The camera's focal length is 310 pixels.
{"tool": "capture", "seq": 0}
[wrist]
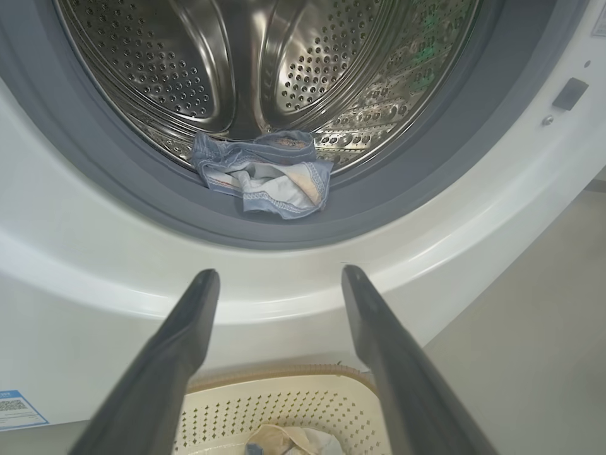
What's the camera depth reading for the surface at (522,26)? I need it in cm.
approx. 20.7 cm
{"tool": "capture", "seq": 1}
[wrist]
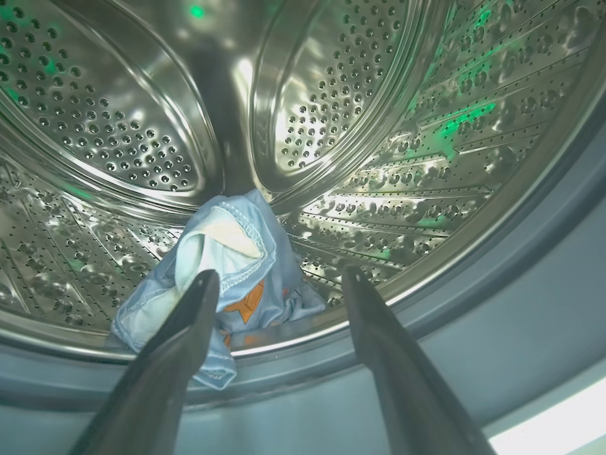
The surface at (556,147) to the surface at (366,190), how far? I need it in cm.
approx. 23.7 cm
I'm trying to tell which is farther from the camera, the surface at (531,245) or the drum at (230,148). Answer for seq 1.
the drum at (230,148)
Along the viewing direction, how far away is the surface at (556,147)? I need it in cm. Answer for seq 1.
approx. 15.3 cm
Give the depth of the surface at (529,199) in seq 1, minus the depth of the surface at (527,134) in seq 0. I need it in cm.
-9.1 cm
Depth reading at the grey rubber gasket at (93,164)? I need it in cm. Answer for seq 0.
approx. 16.4 cm
